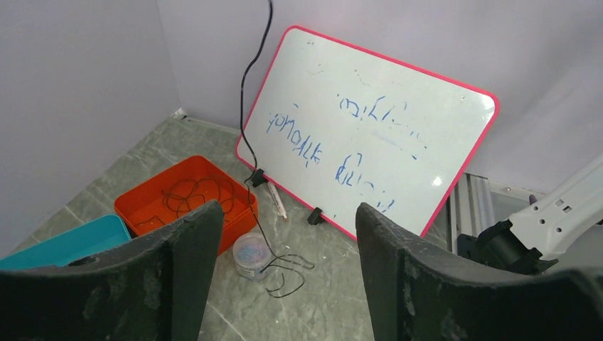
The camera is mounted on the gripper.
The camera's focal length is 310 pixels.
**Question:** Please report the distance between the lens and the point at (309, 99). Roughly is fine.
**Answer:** 58 cm

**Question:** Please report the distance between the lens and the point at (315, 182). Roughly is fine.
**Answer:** 57 cm

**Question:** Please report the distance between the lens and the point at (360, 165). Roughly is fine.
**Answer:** 53 cm

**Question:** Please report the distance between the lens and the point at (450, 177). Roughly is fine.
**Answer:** 46 cm

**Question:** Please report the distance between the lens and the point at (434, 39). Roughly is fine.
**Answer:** 55 cm

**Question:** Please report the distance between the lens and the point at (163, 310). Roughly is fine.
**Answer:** 9 cm

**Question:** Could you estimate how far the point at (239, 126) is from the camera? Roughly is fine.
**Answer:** 83 cm

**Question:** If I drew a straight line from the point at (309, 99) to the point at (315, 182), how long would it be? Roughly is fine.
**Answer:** 16 cm

